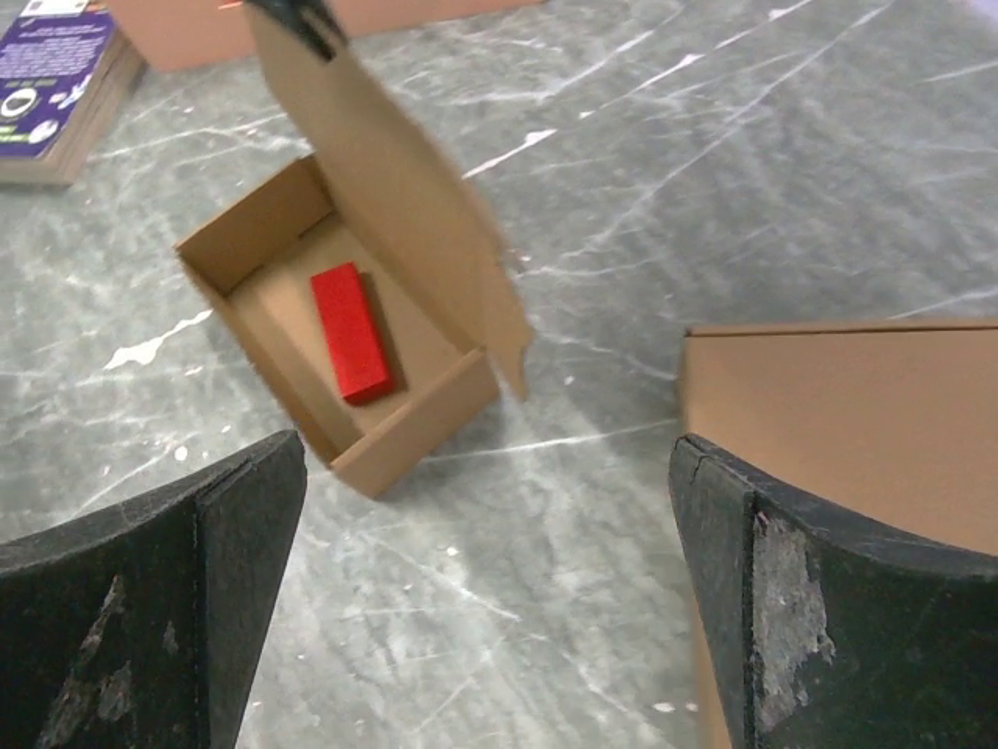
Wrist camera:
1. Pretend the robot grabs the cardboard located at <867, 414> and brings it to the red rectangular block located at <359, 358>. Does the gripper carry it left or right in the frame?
Left
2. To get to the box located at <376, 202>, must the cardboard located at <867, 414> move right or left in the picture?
Left
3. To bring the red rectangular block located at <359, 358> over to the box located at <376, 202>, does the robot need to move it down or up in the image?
Up
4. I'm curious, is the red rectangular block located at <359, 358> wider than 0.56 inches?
Yep
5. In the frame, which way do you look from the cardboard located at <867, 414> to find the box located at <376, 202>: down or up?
Up
